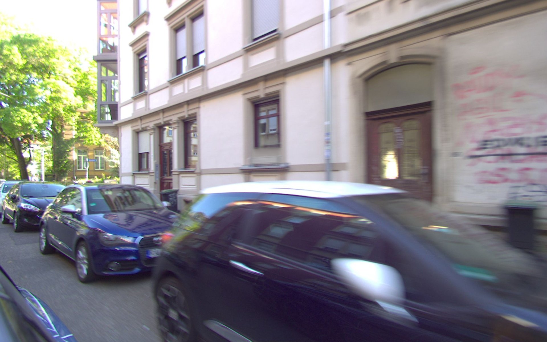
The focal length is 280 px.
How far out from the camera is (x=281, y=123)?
23.7 feet

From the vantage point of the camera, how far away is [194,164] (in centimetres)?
1021

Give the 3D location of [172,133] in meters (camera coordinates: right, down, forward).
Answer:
(-3.61, -1.32, 10.56)

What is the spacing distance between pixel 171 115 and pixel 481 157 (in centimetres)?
943

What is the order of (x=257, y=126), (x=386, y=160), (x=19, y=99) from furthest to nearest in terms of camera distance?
(x=19, y=99)
(x=257, y=126)
(x=386, y=160)

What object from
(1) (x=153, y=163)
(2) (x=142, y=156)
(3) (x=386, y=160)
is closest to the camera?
(3) (x=386, y=160)

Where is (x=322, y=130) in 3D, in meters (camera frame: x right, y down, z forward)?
(1.20, -0.85, 6.38)

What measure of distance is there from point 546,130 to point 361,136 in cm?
269

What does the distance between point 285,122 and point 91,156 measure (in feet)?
146

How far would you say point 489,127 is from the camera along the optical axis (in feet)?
14.5

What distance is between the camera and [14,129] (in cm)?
2735

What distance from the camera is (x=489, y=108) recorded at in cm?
444

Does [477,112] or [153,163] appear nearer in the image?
[477,112]

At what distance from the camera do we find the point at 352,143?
19.4ft

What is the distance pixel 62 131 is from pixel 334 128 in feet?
137

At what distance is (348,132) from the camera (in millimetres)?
5943

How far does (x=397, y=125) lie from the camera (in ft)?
18.0

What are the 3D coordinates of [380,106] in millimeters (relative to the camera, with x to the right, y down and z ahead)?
(2627, -1456, 6698)

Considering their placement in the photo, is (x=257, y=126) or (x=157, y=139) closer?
(x=257, y=126)

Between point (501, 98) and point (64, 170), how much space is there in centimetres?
4469

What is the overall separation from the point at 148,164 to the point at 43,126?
25491 millimetres

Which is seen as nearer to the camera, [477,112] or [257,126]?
[477,112]

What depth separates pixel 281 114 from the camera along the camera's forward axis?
722 centimetres
